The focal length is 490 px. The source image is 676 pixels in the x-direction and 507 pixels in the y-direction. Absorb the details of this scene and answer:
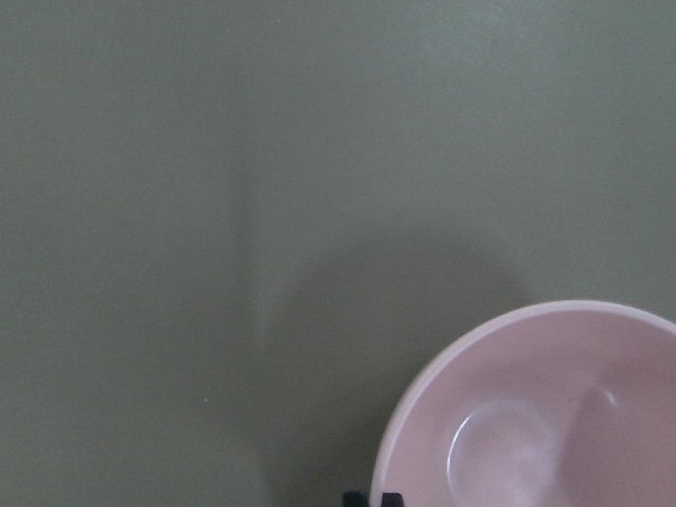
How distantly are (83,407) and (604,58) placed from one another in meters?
0.264

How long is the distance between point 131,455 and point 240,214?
9.6 cm

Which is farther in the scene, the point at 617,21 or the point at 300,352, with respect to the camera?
the point at 617,21

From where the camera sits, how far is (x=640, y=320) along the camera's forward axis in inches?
7.36

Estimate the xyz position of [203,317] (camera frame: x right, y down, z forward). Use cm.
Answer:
(-5.1, 2.3, 18.4)

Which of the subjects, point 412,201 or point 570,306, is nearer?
point 570,306

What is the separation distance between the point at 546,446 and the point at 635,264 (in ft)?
0.300

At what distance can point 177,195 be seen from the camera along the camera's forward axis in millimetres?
186

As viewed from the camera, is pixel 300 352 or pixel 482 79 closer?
pixel 300 352

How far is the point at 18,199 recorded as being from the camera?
0.577ft

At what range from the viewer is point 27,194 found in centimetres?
17.6

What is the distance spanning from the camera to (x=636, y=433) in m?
0.192

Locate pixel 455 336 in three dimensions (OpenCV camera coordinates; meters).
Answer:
(0.048, 0.033, 0.203)

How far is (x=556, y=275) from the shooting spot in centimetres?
21.4

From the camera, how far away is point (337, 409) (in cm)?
19.1

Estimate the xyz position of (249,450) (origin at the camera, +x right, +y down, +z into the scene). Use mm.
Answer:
(-33, 73, 184)

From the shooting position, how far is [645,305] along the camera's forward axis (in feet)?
0.726

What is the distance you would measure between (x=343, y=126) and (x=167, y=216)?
0.078m

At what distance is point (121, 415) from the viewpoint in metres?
0.176

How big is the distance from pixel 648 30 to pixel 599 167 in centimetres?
7.5

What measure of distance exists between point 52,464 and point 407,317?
0.457 ft
